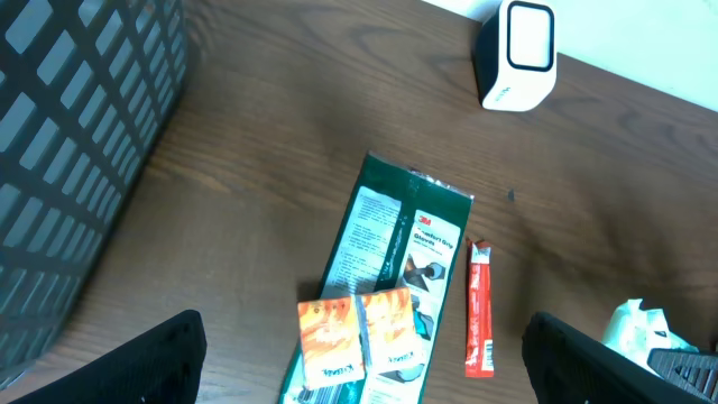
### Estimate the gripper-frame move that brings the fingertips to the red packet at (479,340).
In gripper coordinates, the offset from the fingertips to the red packet is 12.9 cm to the right, 23.8 cm down and 22.1 cm forward.

